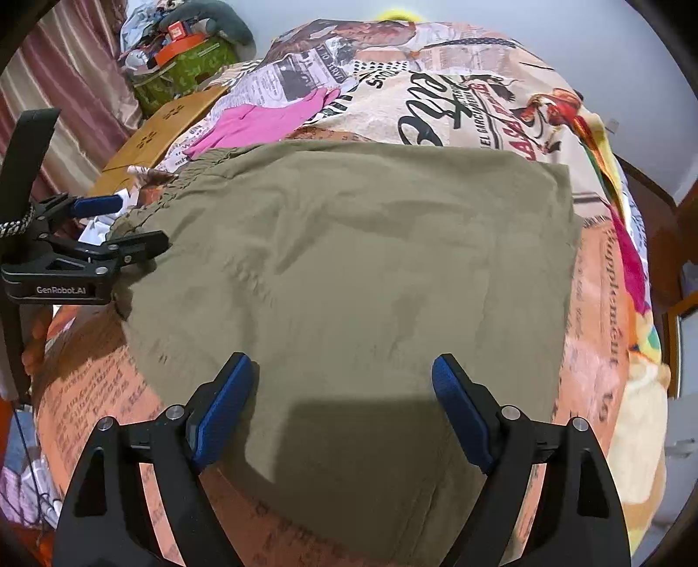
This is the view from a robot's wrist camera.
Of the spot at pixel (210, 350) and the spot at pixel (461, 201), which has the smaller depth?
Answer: the spot at pixel (210, 350)
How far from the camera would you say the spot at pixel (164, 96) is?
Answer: roughly 101.2 cm
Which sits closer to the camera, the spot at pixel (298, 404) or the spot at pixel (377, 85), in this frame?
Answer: the spot at pixel (298, 404)
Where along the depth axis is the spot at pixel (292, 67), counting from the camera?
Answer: roughly 44.7 cm
